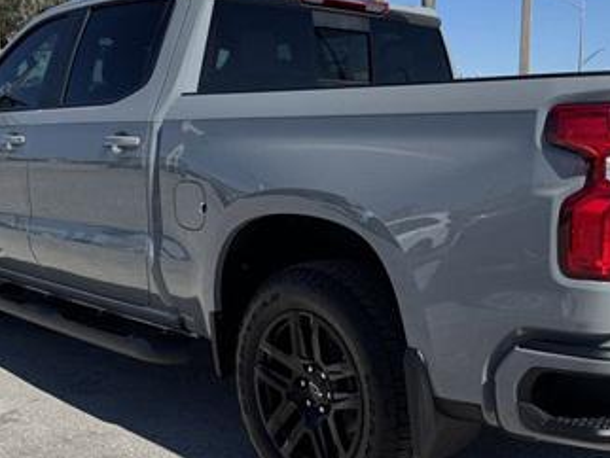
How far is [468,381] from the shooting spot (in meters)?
2.60

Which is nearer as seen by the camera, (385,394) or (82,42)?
(385,394)

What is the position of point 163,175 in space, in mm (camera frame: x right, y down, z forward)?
(-581, -224, 3655)

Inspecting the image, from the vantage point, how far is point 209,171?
3.42 meters

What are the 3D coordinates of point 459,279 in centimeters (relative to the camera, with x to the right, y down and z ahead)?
(46, 15, 256)

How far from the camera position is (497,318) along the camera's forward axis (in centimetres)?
249

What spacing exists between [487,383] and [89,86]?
2.64 meters

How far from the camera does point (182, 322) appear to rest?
3.77 meters

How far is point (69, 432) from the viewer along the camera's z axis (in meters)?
4.08

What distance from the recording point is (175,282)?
12.1ft

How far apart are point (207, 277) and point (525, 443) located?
1638mm

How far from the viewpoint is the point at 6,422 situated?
421 centimetres

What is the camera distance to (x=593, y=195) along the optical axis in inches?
90.5

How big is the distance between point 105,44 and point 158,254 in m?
1.22

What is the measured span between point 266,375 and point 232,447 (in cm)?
71

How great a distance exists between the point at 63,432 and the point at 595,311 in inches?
106

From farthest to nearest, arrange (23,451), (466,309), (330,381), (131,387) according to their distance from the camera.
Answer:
(131,387)
(23,451)
(330,381)
(466,309)

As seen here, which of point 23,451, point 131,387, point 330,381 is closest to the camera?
point 330,381

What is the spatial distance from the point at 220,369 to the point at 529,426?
157cm

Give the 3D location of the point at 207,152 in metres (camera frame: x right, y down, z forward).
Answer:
(-0.38, -0.30, 3.44)

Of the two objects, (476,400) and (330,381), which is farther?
(330,381)

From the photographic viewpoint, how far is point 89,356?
5.32 meters
